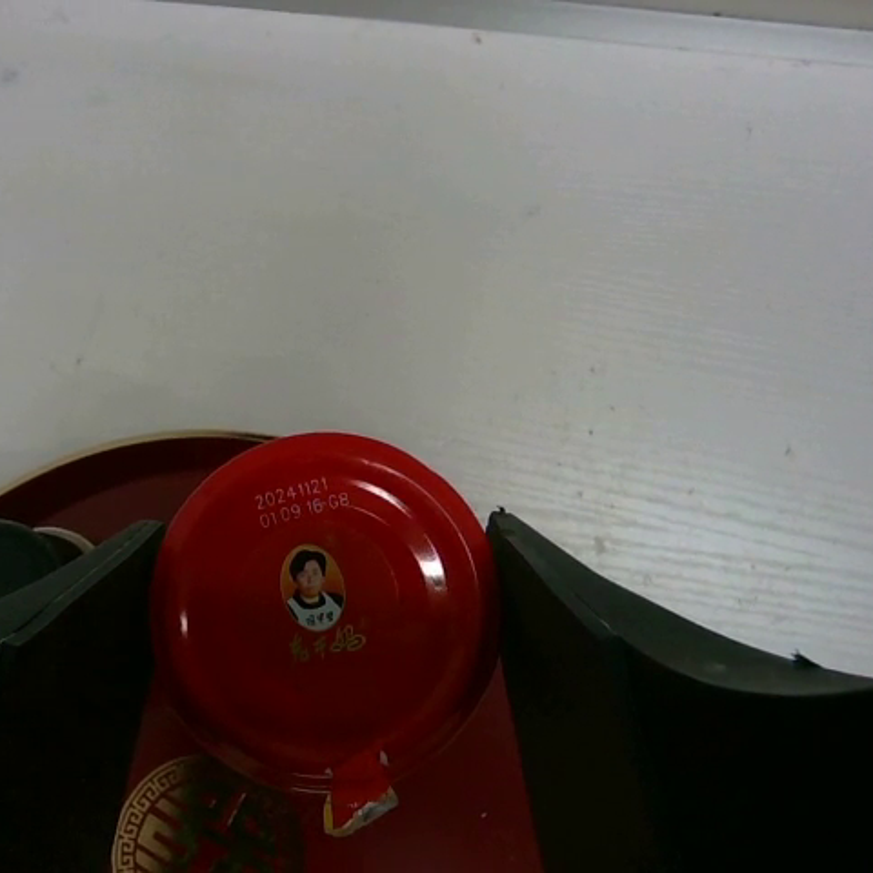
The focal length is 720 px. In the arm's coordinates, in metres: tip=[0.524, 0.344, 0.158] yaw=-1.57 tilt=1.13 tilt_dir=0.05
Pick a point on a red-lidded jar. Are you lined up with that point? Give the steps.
Red-lidded jar: at (324, 592)
Spot straight below the gripper: (326, 535)
Offset right in the image ~ 0.003 m
Offset up in the image ~ -0.012 m
Image right, in the arm's axes = (cos(yaw), sin(yaw)) = (cos(-1.57), sin(-1.57)) = (0.001, -1.000)
Image up, in the arm's axes = (-sin(yaw), cos(yaw)) = (1.000, 0.001)
Move = offset right * image right + offset up * image up = 0.003 * (0.001, -1.000) + (-0.012) * (1.000, 0.001) = (-0.012, -0.003) m
New position = tip + move = (0.524, 0.344) + (-0.012, -0.003) = (0.512, 0.341) m
Distance to move = sqrt((-0.012)**2 + (-0.003)**2) = 0.012 m
Lined up (within 0.02 m)? 0.012 < 0.02, so yes
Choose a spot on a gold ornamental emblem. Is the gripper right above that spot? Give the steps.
Gold ornamental emblem: at (191, 817)
Spot straight below the gripper: (326, 535)
Offset right in the image ~ -0.070 m
Offset up in the image ~ -0.084 m
Image right, in the arm's axes = (cos(yaw), sin(yaw)) = (cos(-1.57), sin(-1.57)) = (0.001, -1.000)
Image up, in the arm's axes = (-sin(yaw), cos(yaw)) = (1.000, 0.001)
Move = offset right * image right + offset up * image up = -0.070 * (0.001, -1.000) + (-0.084) * (1.000, 0.001) = (-0.084, 0.070) m
New position = tip + move = (0.524, 0.344) + (-0.084, 0.070) = (0.440, 0.414) m
Distance to move = sqrt((-0.084)**2 + 0.070**2) = 0.109 m
Lined up (within 0.02 m)? 0.109 >= 0.02, so no
